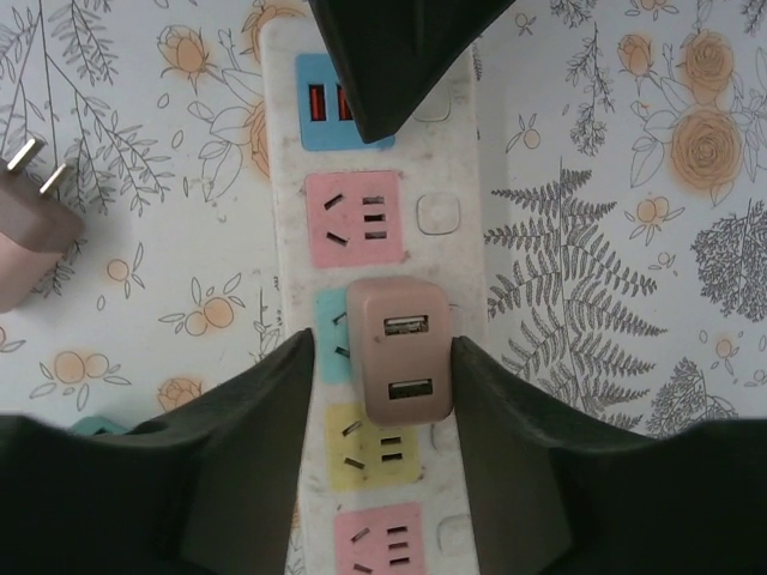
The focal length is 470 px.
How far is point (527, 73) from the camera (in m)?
0.21
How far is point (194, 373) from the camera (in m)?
0.19
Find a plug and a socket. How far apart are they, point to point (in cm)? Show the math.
Plug: at (400, 336), depth ~ 13.0 cm
Socket: at (368, 455), depth ~ 17.7 cm
Offset in the image plane ~ 5.1 cm
Depth offset = 17.7 - 13.0 = 4.7 cm
Distance = sqrt(offset in the image plane**2 + depth offset**2) = sqrt(5.1**2 + 4.7**2) = 6.9 cm
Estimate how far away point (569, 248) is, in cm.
21.8
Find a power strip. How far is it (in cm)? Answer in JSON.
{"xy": [381, 491], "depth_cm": 17.8}
